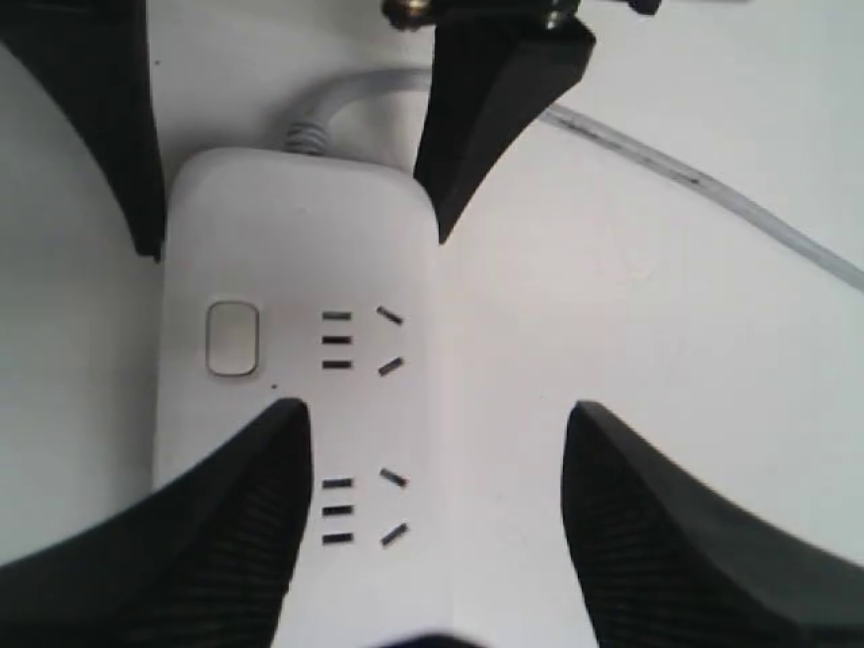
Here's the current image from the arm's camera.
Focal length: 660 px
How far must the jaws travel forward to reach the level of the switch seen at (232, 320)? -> 0.047 metres.
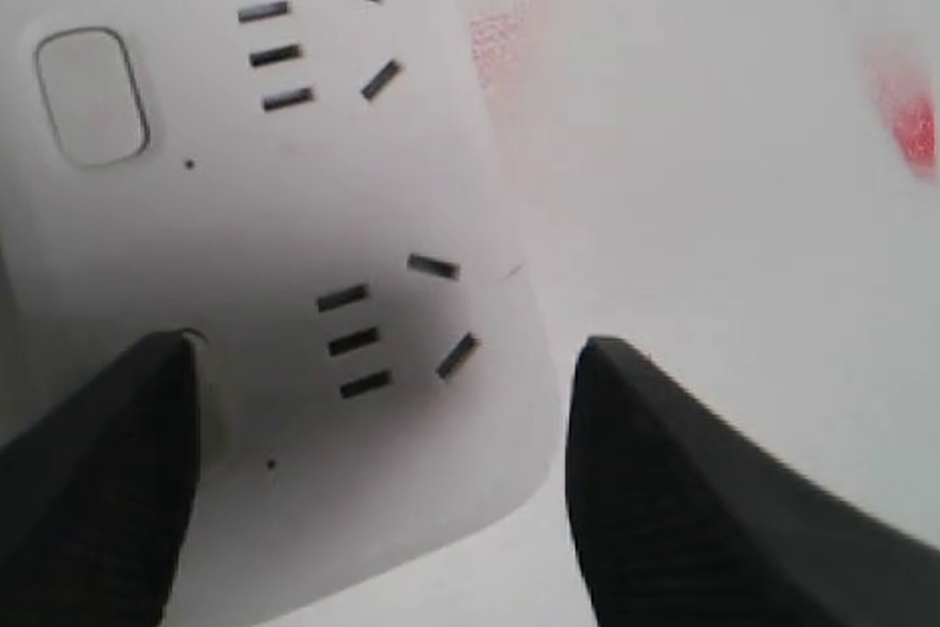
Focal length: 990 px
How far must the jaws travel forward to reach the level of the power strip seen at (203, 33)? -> 0.031 metres.
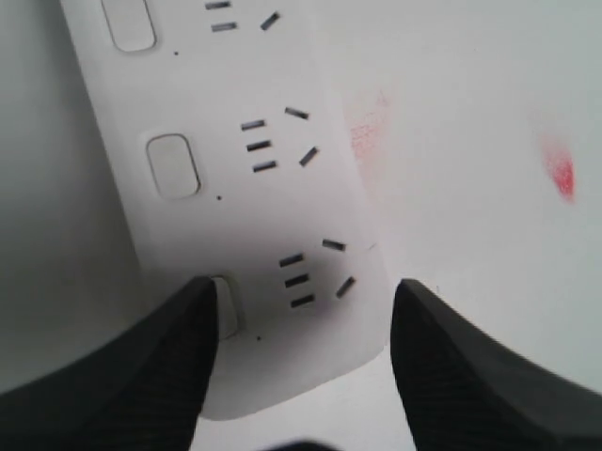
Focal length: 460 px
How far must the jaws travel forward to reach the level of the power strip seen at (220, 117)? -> 0.032 metres.
